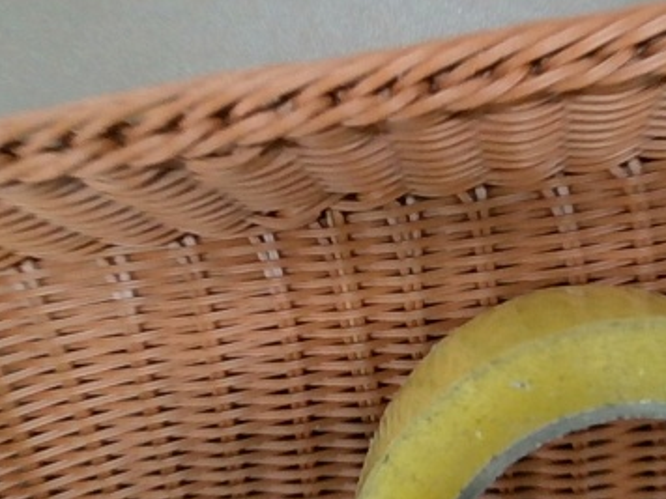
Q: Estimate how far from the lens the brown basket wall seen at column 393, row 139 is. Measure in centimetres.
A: 16.3 cm
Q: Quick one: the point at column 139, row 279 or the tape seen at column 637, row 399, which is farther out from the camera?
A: the point at column 139, row 279
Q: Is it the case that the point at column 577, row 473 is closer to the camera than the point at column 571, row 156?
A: no
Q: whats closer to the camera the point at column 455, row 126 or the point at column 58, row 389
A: the point at column 455, row 126
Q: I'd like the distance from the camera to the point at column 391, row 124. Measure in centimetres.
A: 15.4 cm
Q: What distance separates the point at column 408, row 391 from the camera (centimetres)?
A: 15.1 cm
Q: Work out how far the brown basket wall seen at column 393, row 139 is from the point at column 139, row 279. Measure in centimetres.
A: 9.7 cm
